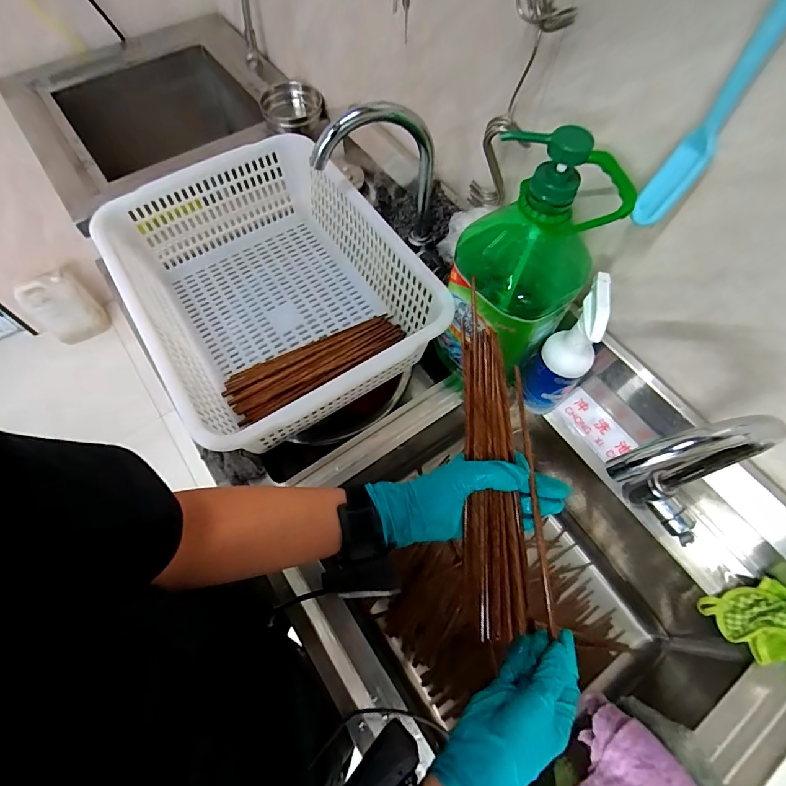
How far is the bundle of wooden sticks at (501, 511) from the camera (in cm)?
41.0
